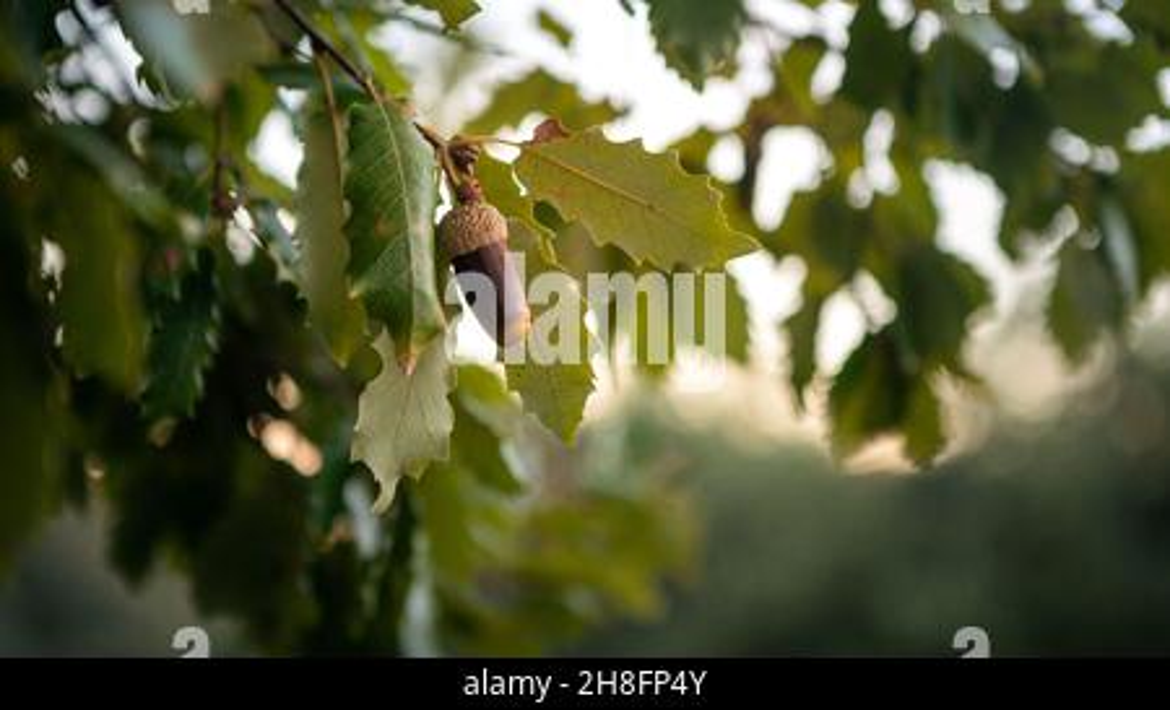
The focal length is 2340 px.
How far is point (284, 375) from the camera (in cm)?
74.6
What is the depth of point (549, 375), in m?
0.508
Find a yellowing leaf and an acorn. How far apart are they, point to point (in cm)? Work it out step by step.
Yellowing leaf: at (326, 235), depth ~ 51.9 cm
Acorn: at (484, 266), depth ~ 48.9 cm
Gap in the image plane ~ 3.7 cm
Depth gap = 51.9 - 48.9 = 3.0 cm
Total distance = sqrt(gap in the image plane**2 + depth gap**2) = sqrt(3.7**2 + 3.0**2) = 4.8 cm
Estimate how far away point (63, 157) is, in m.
0.457
